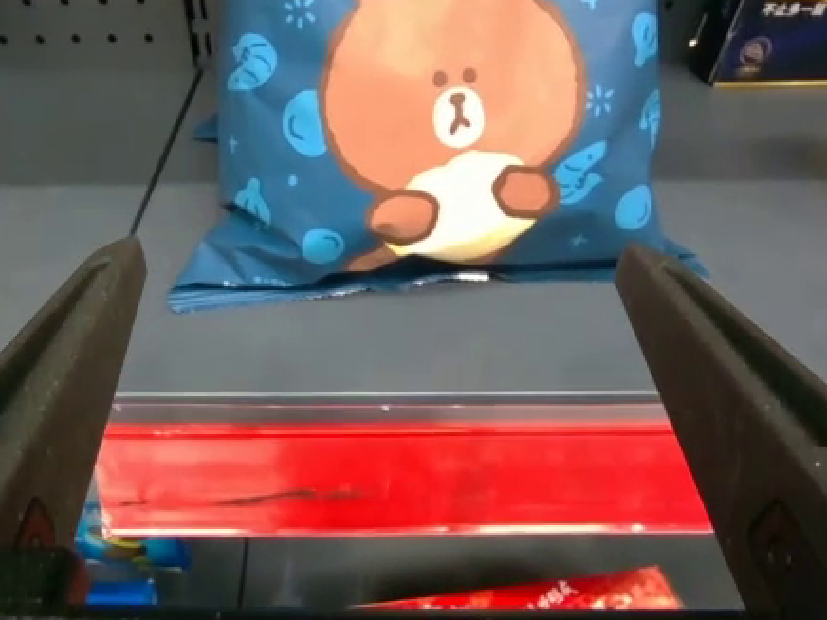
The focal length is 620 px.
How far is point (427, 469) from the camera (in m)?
0.214
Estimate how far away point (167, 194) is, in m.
0.311
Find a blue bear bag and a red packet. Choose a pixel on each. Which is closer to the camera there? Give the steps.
Blue bear bag: at (439, 120), depth ≈ 21.3 cm
Red packet: at (636, 590), depth ≈ 48.1 cm
Compare the depths: 21.3 < 48.1
Answer: blue bear bag
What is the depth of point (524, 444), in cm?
21.1
